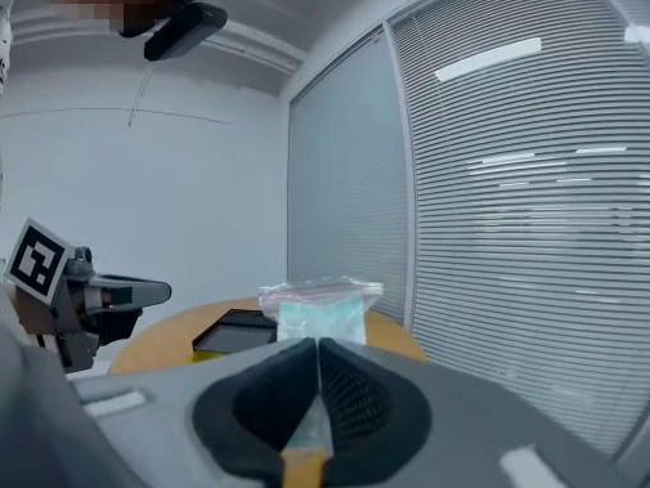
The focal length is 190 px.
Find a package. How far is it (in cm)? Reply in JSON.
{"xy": [331, 305], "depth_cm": 11.9}
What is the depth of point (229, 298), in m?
1.562
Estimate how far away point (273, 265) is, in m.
1.767
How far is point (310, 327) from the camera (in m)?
0.116
